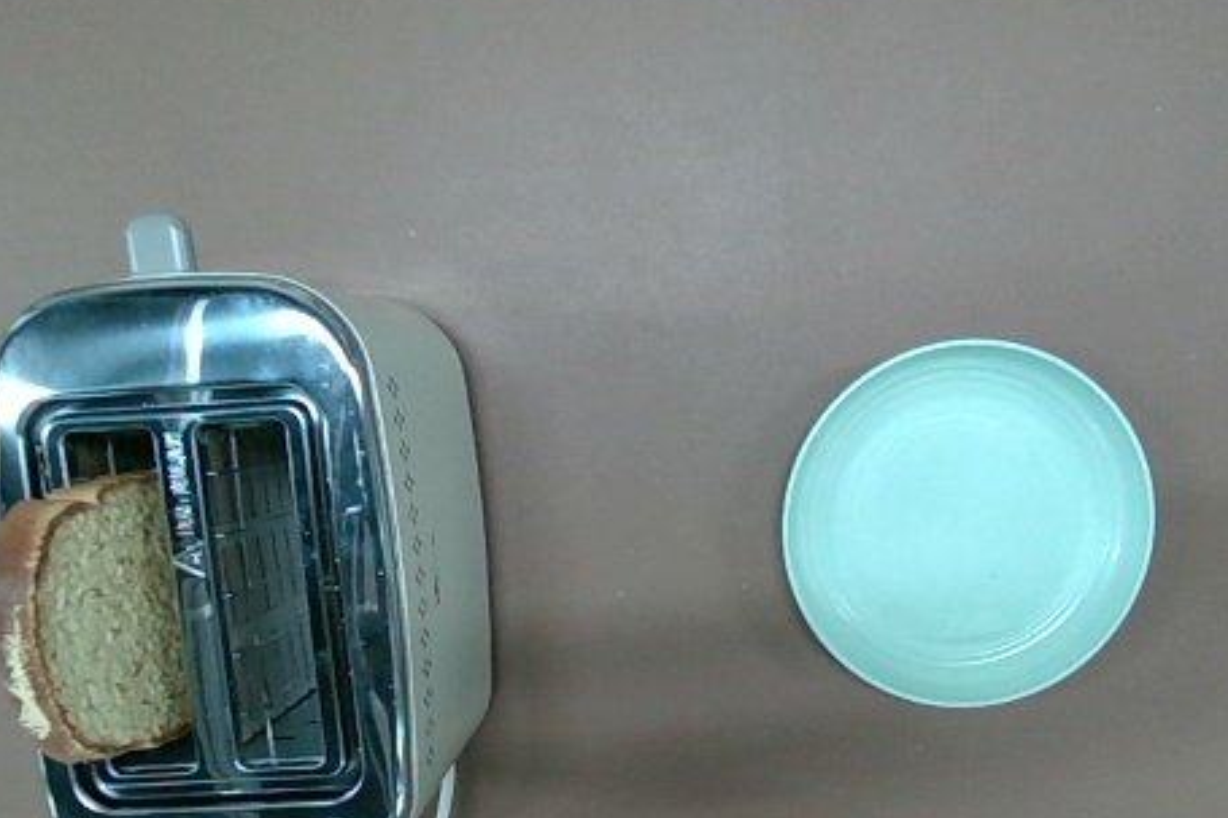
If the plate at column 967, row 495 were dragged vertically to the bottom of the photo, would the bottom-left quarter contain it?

no

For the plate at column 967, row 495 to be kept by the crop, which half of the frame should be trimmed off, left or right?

left

